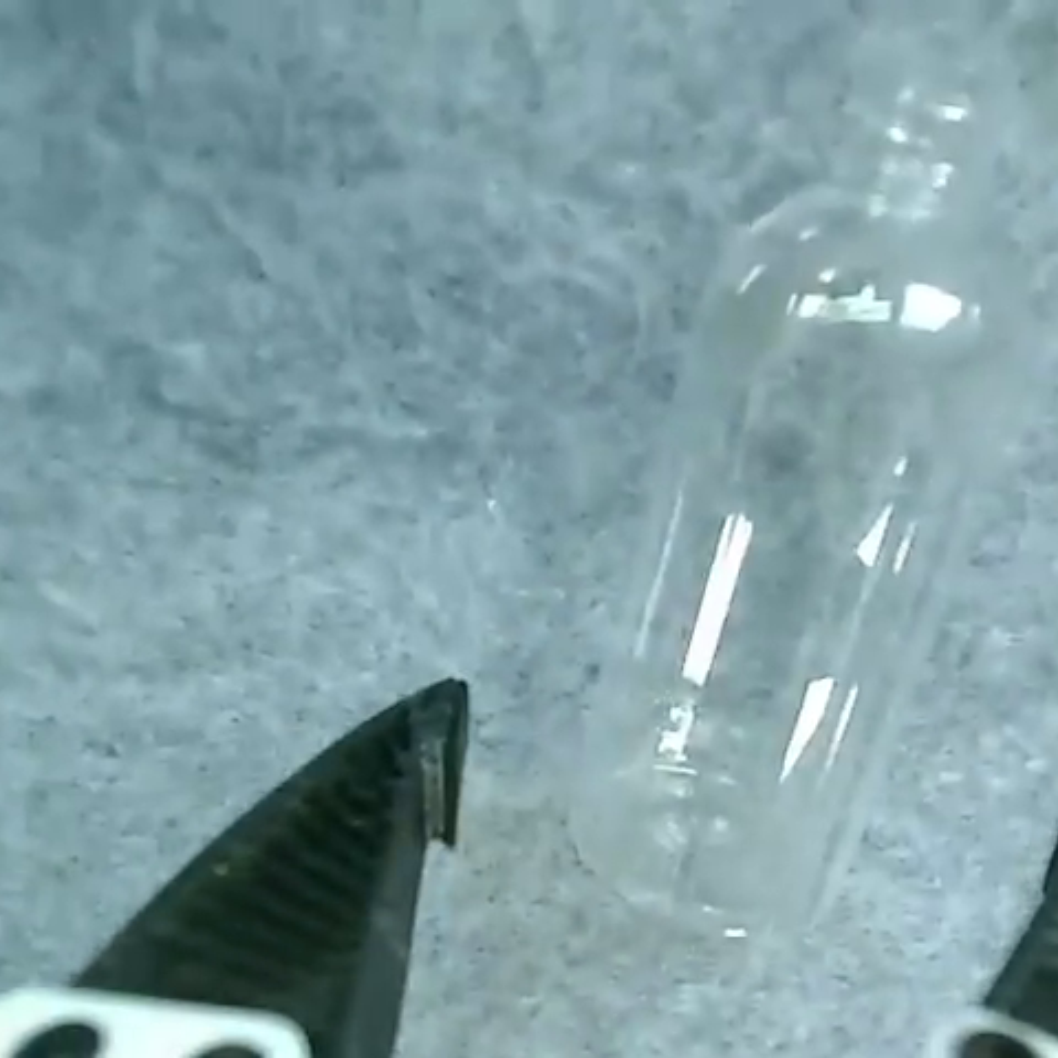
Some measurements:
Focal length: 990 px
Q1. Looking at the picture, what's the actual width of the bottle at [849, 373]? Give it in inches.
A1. 1.9 in wide.

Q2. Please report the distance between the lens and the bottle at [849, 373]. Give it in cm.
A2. It's roughly 14.7 cm from the lens.

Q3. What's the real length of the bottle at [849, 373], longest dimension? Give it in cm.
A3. It's 14.0 cm long.

